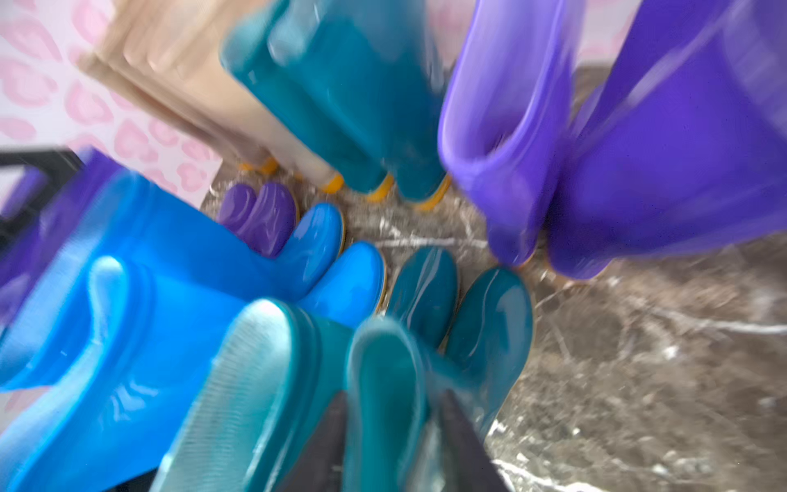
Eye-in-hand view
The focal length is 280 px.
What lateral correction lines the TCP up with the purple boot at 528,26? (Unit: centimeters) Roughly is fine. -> right: 6
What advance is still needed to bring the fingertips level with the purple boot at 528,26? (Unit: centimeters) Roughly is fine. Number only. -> 9
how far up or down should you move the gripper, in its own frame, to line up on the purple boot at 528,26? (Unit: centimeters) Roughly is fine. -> up: 12
